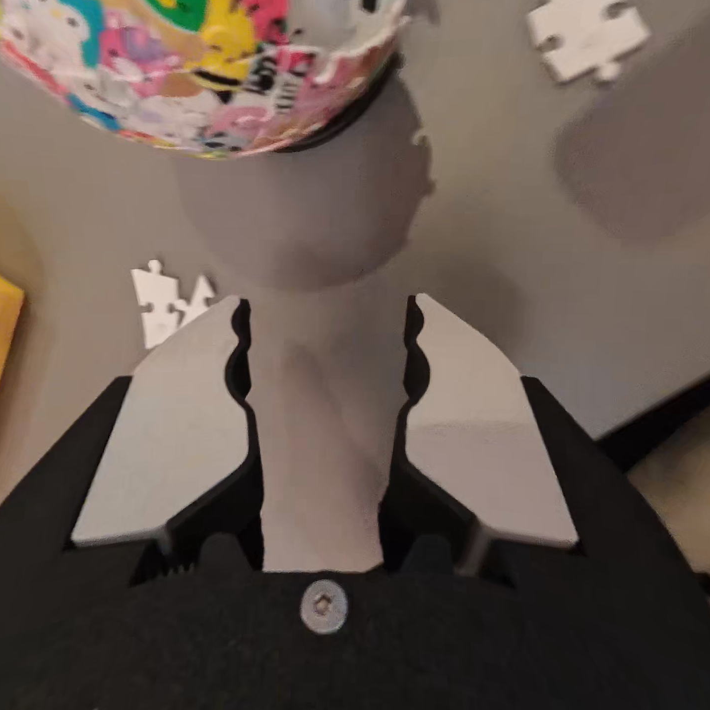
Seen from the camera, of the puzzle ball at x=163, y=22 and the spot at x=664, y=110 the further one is the spot at x=664, y=110.
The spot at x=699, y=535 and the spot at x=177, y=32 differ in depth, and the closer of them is the spot at x=177, y=32.
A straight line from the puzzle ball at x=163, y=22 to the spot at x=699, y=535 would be 245 mm long.
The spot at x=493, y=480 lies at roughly 72 mm from the camera.
